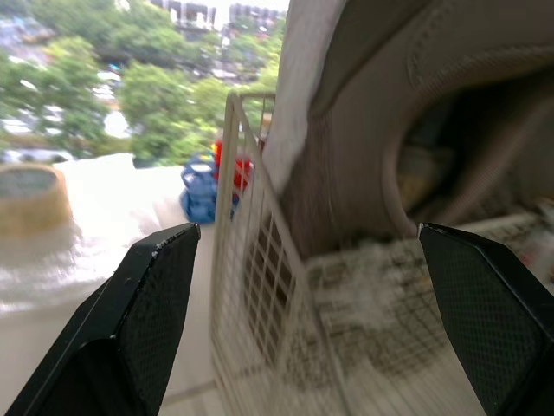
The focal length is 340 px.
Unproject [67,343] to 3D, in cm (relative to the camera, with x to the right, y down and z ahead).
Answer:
(-3.6, 2.3, 5.7)

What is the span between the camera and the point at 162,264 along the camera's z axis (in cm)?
7.4

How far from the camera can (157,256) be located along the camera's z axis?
73 millimetres

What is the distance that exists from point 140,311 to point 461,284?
0.070 metres

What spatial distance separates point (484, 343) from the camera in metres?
0.071

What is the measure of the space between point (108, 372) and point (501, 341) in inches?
2.88

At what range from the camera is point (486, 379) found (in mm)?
71

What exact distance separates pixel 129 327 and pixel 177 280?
22 millimetres

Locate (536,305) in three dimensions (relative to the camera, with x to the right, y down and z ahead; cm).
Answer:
(4.6, 1.8, 6.0)

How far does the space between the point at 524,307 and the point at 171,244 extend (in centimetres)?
7.3

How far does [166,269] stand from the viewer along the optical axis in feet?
0.250

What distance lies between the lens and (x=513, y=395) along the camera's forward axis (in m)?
0.064

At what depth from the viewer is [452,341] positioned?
8.8 centimetres

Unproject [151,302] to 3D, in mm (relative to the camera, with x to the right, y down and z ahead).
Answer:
(-25, 19, 68)

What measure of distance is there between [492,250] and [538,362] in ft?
0.077

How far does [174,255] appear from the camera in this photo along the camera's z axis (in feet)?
0.270

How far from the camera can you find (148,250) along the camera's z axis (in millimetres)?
75
